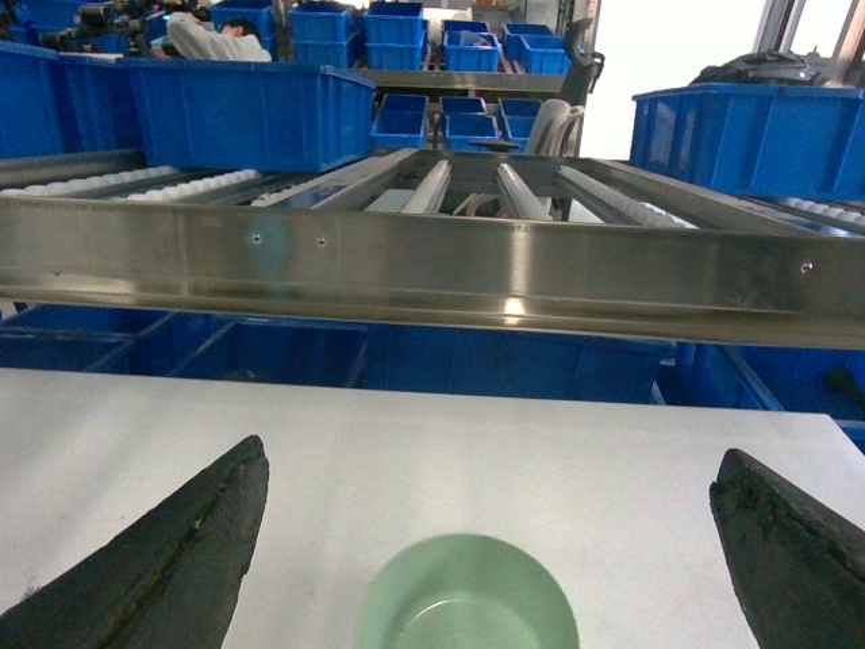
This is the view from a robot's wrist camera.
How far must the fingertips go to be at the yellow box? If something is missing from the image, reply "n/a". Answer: n/a
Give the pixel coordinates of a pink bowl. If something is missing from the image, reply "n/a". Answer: n/a
